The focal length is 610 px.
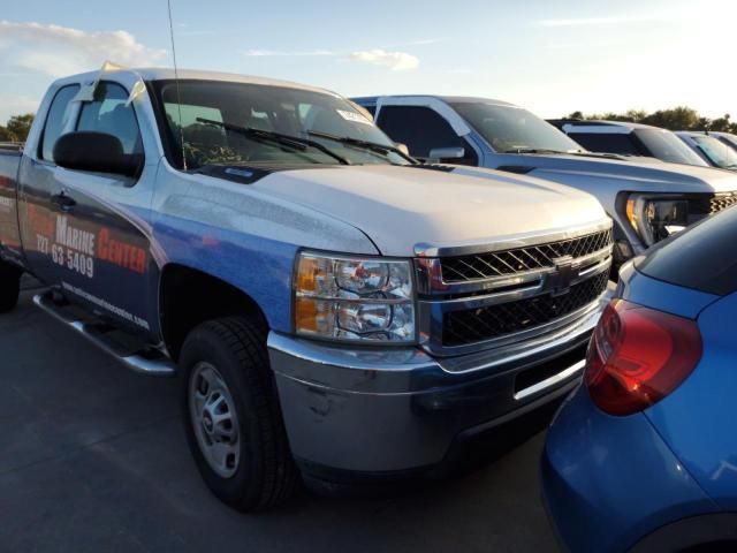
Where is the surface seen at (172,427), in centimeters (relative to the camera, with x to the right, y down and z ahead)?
(-112, 87, 350)

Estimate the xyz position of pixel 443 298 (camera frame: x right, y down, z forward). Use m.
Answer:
(0.26, 0.08, 2.10)

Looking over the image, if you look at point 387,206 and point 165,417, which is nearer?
point 387,206

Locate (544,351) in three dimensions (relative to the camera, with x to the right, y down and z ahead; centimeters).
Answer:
(69, 29, 239)

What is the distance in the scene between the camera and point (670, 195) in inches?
186

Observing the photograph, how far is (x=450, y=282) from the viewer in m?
2.11

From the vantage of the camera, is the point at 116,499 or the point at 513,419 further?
the point at 116,499

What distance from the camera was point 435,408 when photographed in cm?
205

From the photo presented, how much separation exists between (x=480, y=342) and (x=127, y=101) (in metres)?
2.40

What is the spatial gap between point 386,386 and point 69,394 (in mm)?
2782

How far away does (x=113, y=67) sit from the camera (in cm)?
369

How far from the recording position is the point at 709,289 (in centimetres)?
151

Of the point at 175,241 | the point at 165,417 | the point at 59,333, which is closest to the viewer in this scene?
the point at 175,241

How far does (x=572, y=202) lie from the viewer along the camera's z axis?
2.85 meters

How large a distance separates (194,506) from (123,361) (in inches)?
34.7

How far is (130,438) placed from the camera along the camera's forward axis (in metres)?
3.36

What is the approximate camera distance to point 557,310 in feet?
8.45

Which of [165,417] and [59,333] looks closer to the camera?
[165,417]

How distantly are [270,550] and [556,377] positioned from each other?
1.36 meters

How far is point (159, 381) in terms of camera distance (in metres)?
4.19

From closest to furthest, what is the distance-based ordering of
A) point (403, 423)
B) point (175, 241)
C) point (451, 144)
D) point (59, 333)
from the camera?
point (403, 423) < point (175, 241) < point (59, 333) < point (451, 144)

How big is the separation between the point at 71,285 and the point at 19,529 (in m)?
1.73

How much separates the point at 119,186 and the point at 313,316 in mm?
1690
